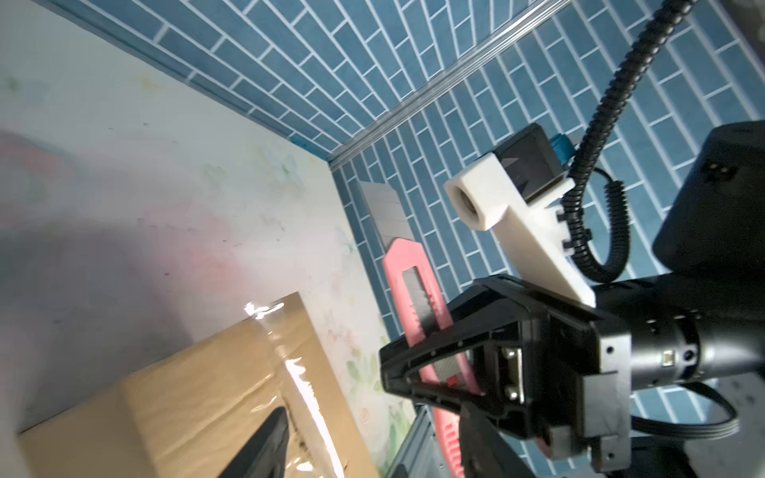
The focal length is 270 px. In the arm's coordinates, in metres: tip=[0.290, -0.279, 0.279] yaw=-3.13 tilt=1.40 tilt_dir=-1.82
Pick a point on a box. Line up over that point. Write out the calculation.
Box: pixel (171, 424)
Where the gripper would land: (204, 458)
Gap right in the picture ≈ -0.021 m
Gap up in the picture ≈ 0.009 m
Picture right, in the arm's axes = (cos(yaw), sin(yaw)) = (cos(-3.13), sin(-3.13)) = (-1.000, -0.012)
Picture up, in the arm's axes = (-sin(yaw), cos(yaw)) = (0.012, -1.000)
Move = gap right × picture right + gap up × picture up = -0.021 × (-1.000, -0.012) + 0.009 × (0.012, -1.000) = (0.021, -0.009) m
Target = tip + move = (0.290, -0.279) + (0.021, -0.009) = (0.311, -0.288) m
Length of the move = √(0.021² + (-0.009)²) = 0.023 m
Lined up to begin with (within 0.02 m)? 0.023 ≥ 0.02, so no
